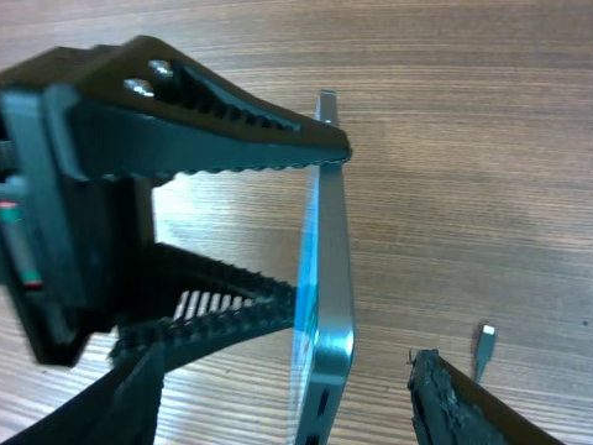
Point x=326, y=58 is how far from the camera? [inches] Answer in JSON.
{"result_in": 14.8}

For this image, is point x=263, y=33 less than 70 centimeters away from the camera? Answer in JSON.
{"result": true}

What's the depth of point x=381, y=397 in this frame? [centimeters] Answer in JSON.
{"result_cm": 35.4}

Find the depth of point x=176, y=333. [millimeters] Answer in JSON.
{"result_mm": 151}

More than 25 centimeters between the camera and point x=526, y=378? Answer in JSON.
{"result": true}

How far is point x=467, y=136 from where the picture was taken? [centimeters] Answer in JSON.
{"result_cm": 35.3}

